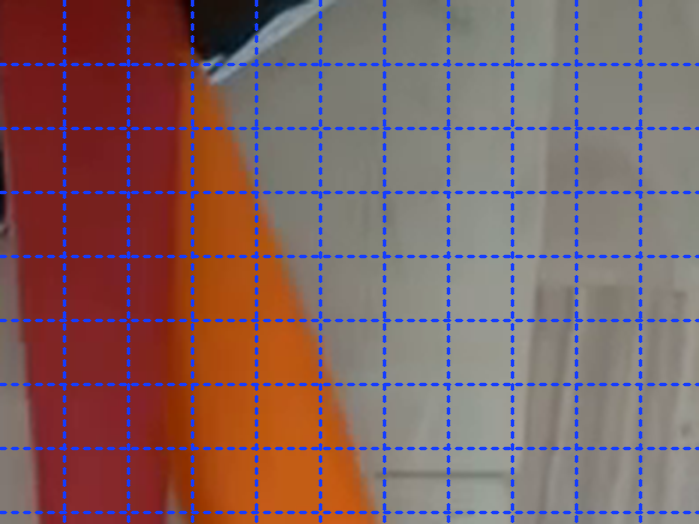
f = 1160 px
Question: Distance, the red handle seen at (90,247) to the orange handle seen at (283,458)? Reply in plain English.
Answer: It comes to 2.9 centimetres.

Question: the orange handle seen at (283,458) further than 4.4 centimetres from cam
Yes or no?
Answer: yes

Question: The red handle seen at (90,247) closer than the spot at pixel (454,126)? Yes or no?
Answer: yes

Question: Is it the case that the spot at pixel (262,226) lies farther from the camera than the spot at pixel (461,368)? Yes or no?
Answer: no

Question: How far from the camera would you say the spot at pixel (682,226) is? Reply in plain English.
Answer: Maybe 13.6 centimetres.

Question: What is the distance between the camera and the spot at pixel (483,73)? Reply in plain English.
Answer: Estimated at 12.6 centimetres.

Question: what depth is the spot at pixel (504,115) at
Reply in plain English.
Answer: 12.7 centimetres.

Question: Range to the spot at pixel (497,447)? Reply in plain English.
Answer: About 13.1 centimetres from the camera.

